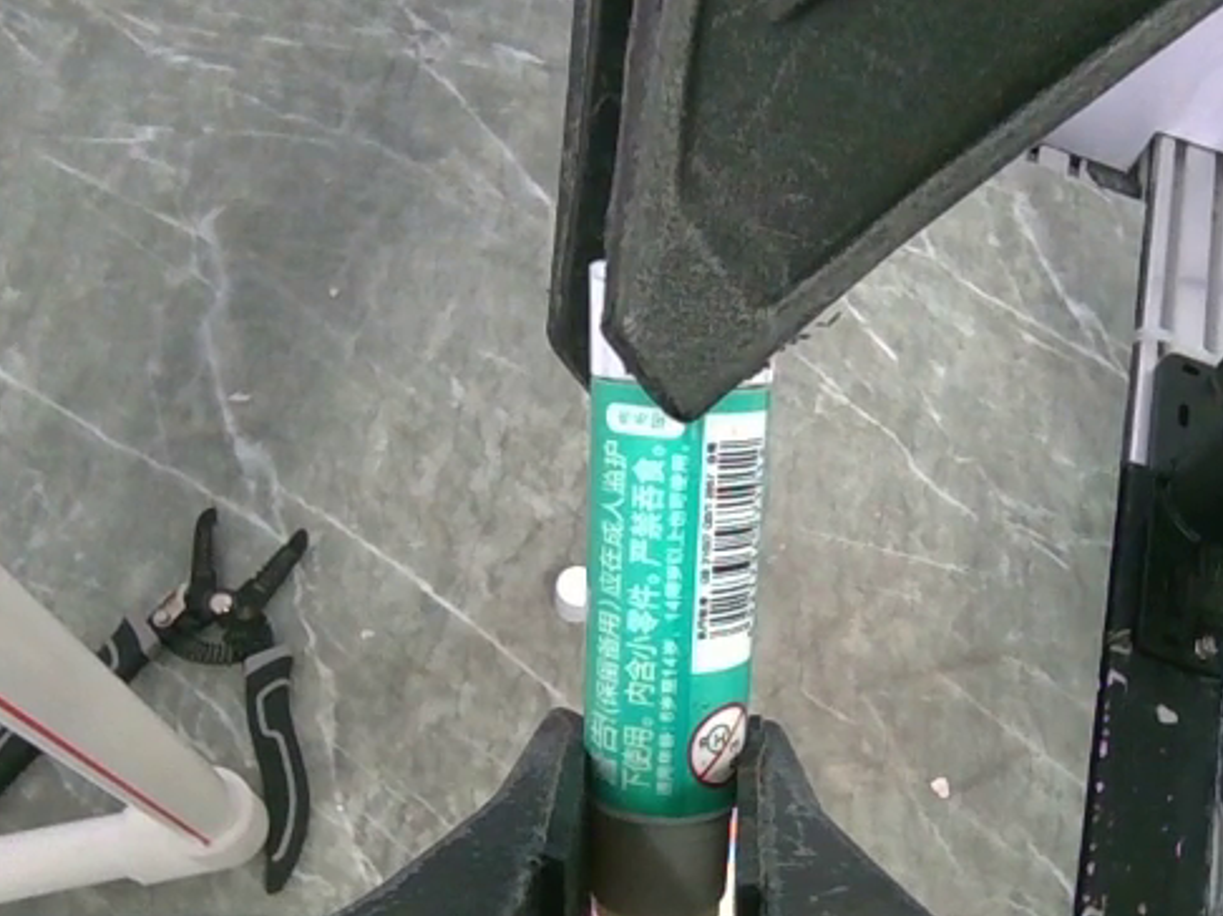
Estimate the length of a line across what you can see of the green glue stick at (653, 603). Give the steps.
True span ~ 1.8 cm
Opposite edges: (590, 602), (754, 605)
Span in the image = sqrt((754 - 590)**2 + (605 - 602)**2) = 164 px
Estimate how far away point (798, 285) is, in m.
0.10
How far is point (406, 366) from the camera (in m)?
0.55
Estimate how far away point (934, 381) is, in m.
0.61
